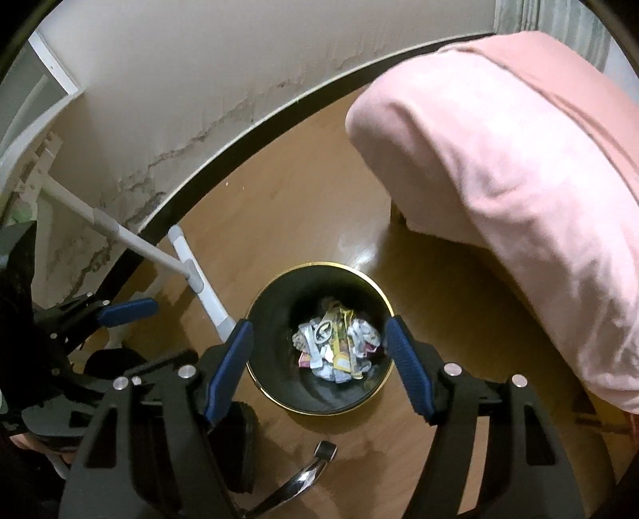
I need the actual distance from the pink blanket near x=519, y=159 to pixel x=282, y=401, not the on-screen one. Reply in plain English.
Roughly 44.8 cm.
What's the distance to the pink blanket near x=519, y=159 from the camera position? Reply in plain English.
I'd say 18.5 cm.
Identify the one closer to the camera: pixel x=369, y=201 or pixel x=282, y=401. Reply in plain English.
Going with pixel x=282, y=401.
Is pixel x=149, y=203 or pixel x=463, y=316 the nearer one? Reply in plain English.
Closer: pixel x=463, y=316
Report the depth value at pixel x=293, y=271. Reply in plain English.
Depth: 39.5 cm.
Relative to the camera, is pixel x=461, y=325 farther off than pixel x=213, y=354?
yes
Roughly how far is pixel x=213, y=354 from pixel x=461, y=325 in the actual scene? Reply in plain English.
Roughly 60.0 cm in a straight line.
